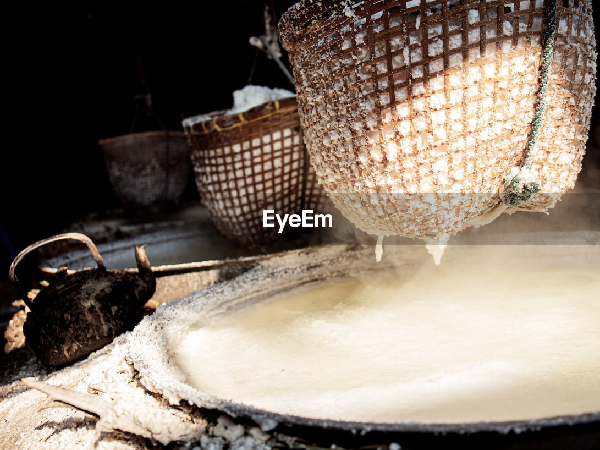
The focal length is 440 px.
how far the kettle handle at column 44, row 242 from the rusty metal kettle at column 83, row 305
6.1 inches
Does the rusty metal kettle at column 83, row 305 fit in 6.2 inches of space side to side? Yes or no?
no
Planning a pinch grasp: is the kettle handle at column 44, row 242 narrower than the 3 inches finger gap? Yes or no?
no
